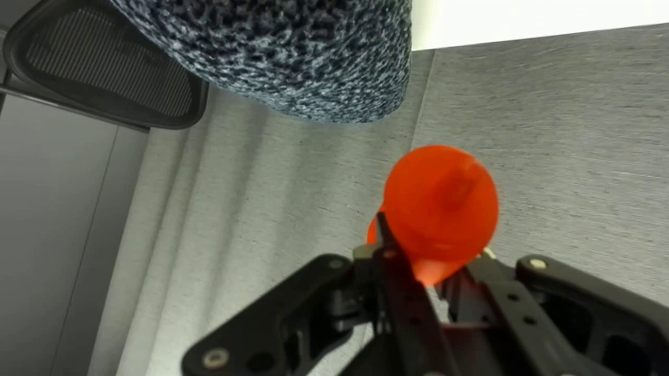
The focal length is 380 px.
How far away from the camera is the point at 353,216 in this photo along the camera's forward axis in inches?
37.10

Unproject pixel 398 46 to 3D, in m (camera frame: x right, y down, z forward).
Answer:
(0.056, -0.129, 0.349)

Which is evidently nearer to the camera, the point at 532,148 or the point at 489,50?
the point at 532,148

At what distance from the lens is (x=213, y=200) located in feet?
4.335

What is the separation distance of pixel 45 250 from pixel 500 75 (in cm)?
186.2

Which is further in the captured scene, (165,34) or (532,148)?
(532,148)

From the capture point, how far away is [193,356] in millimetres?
84

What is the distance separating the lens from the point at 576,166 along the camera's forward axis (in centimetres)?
63.5

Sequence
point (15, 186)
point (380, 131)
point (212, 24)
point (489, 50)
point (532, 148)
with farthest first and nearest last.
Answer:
1. point (15, 186)
2. point (380, 131)
3. point (489, 50)
4. point (532, 148)
5. point (212, 24)

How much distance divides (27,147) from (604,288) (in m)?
1.951

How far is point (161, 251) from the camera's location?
141.7 centimetres

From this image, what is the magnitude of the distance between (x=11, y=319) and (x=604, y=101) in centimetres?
218.2

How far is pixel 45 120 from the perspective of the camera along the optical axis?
156.4 cm

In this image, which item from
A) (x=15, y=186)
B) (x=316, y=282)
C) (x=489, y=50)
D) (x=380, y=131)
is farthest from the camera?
(x=15, y=186)

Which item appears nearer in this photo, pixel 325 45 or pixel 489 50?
pixel 325 45

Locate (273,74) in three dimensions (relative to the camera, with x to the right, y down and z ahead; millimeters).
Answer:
(-46, -83, 279)

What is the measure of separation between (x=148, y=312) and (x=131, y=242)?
31.5 centimetres

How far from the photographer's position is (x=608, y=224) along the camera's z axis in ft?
1.954

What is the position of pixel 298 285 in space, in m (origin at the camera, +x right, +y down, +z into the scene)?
(-0.011, 0.028, 0.110)

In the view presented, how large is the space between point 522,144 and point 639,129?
6.56 inches

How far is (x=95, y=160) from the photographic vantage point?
1675mm

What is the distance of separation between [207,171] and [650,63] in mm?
1222

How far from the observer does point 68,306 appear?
1739 millimetres
